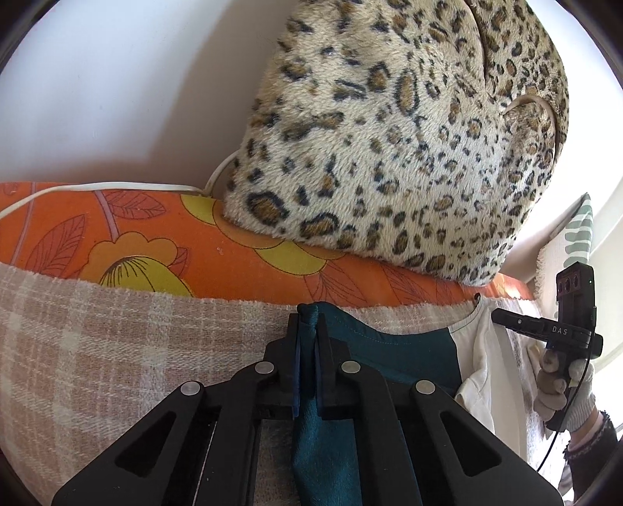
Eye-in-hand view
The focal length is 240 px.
From the viewpoint of this photo, the point at (160, 128) is 17.6 cm away.
Seen from the camera, the point at (250, 330) lies at a depth of 11.9 cm.
The distance between the camera and the point at (341, 410) comes out to 6.4 cm.
The vector from the point at (357, 375) to the point at (248, 351) has a length of 6.0 cm.
Of the point at (119, 183) and the point at (150, 274), the one with the larger depth is the point at (119, 183).
